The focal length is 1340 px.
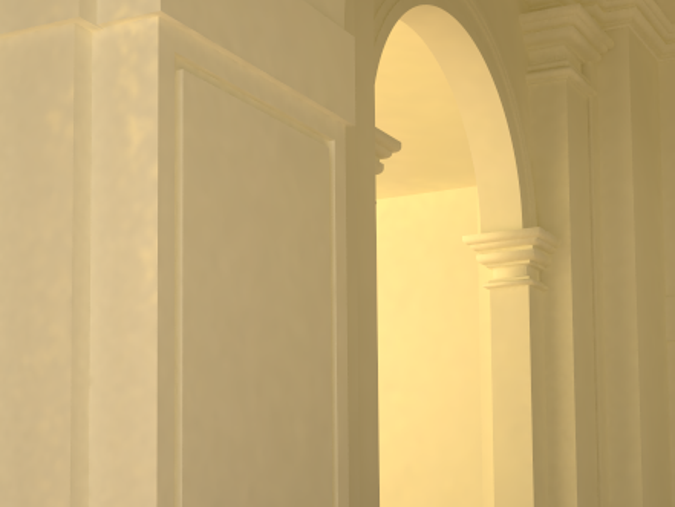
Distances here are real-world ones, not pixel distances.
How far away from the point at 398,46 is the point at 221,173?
8.81 metres

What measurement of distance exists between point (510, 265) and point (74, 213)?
6641 mm

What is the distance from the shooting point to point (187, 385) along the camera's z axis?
16.3ft

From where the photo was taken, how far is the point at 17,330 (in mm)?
5047

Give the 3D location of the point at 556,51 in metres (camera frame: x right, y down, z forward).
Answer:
(1.90, -1.74, 11.81)

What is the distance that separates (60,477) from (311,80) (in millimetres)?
2129

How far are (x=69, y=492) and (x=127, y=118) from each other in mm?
1377

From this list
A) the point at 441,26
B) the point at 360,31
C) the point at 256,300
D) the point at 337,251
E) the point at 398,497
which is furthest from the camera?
the point at 398,497

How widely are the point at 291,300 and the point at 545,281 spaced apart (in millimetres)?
6025

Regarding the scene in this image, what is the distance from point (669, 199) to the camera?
12832 millimetres

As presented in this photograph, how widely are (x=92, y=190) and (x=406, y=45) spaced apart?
29.8ft

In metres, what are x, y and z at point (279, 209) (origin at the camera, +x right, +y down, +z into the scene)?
(-0.24, -0.18, 5.71)

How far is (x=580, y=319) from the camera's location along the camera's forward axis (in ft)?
37.4

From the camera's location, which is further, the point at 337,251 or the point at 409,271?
the point at 409,271

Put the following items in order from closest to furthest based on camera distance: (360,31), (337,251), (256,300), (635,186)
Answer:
1. (256,300)
2. (337,251)
3. (360,31)
4. (635,186)

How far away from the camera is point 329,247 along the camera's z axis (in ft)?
19.9

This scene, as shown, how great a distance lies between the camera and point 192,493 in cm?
492

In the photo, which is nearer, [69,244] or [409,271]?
[69,244]

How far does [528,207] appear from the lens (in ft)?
37.4

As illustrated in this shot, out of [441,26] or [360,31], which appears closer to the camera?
[360,31]

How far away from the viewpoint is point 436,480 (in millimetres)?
18341

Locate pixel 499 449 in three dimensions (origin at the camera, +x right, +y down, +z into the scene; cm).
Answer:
(133, 161, 1093)

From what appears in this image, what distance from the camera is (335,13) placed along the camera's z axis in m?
6.36
